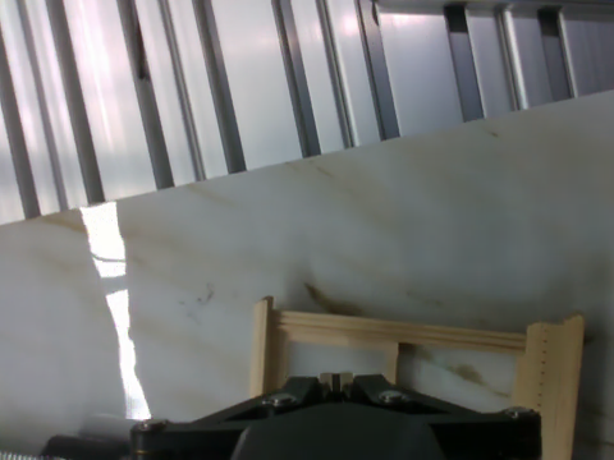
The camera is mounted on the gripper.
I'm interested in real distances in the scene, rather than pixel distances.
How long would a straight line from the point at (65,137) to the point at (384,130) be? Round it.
~17 cm
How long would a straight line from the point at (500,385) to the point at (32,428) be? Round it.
~26 cm
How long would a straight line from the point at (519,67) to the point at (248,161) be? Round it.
~14 cm
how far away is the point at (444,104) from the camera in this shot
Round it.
It's roughly 27 cm from the lens.
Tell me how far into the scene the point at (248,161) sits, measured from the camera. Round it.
I'd estimate 30 cm.
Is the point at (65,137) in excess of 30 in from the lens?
no
